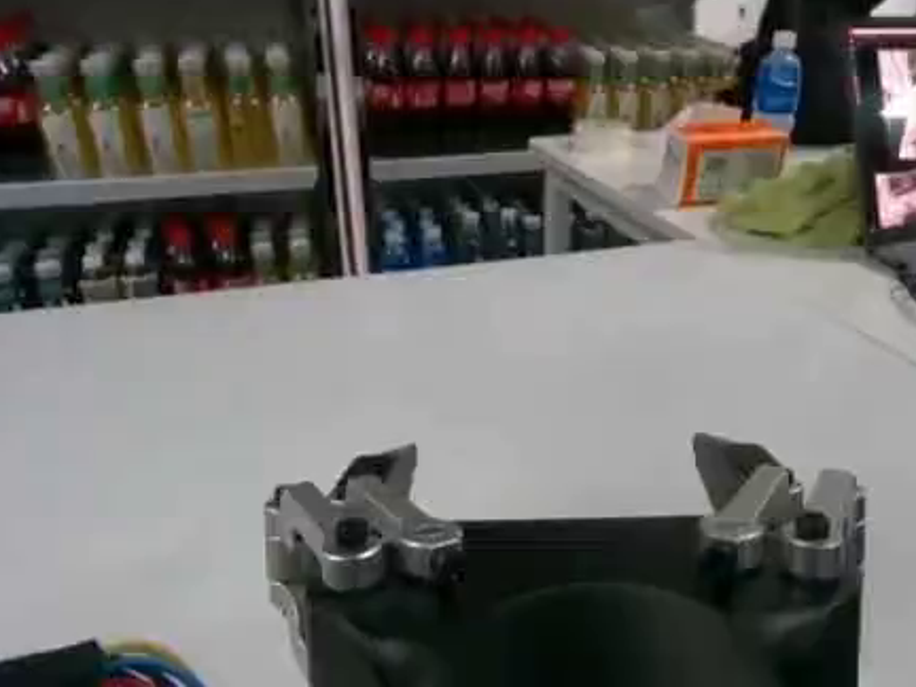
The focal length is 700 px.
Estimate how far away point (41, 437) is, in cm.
41.9
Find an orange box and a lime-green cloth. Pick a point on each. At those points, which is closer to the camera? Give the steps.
Orange box: pixel (726, 153), depth ≈ 89.3 cm
Lime-green cloth: pixel (800, 208), depth ≈ 78.3 cm
Depths: 78.3 < 89.3
Closer to the camera: lime-green cloth
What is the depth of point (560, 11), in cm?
168.8
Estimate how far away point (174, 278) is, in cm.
131.0
